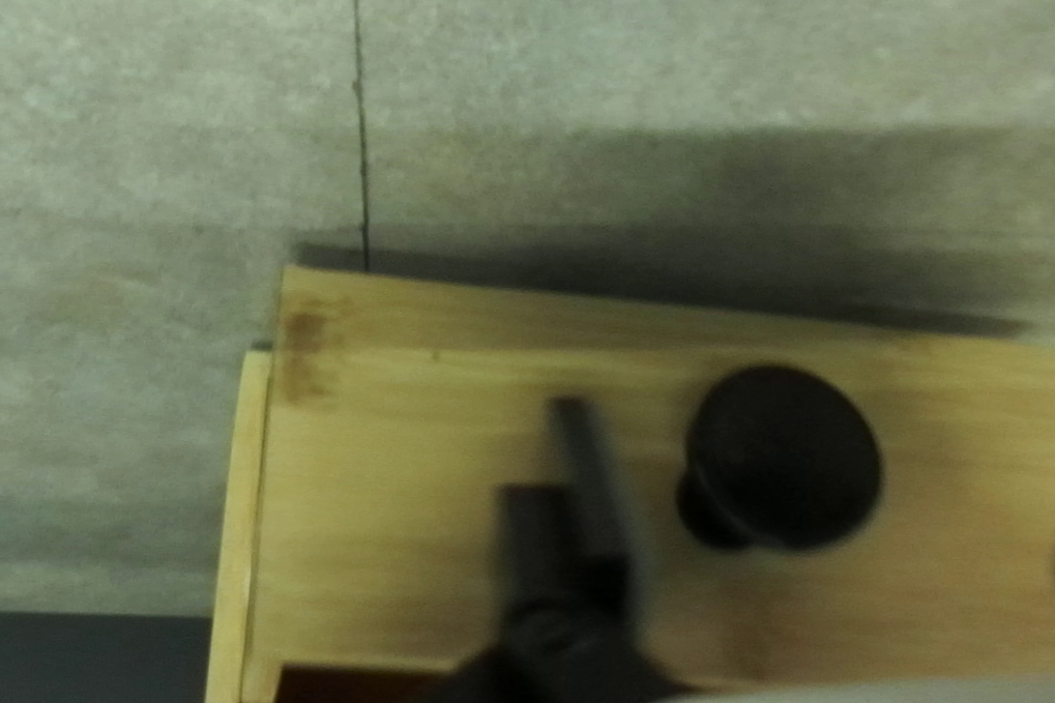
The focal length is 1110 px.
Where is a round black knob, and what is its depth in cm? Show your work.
Position in the image: (785, 473)
Edge pixels: (687, 457), (879, 457)
Size in the image = 879 - 687 = 192 px
Actual size ~ 3.0 cm
Depth = focal length * actual size / size in the image = 1110 * 3.0 / 192 = 17.3 cm
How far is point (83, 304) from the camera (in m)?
0.228
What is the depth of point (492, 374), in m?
0.188
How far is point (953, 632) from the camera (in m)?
0.181
